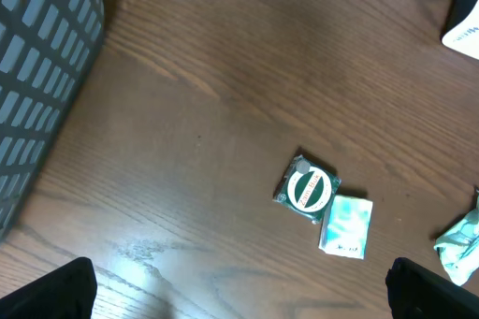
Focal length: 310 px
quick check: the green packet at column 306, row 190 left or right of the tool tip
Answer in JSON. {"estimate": "right"}
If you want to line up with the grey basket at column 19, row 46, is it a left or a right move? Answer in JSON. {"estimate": "left"}
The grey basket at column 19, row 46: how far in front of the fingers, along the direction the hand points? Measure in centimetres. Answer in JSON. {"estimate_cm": 15.8}
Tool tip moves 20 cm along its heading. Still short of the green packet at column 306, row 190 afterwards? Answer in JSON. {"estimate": true}
